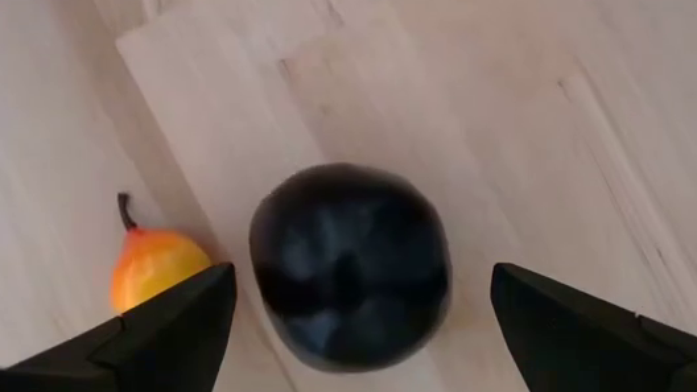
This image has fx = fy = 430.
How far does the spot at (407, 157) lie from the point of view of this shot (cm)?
15.2
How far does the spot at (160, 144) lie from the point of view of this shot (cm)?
14.9
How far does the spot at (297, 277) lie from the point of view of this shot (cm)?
10.4
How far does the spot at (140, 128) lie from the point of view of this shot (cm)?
14.9
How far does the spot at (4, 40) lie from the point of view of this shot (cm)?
14.9
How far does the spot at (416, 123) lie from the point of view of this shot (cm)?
15.3
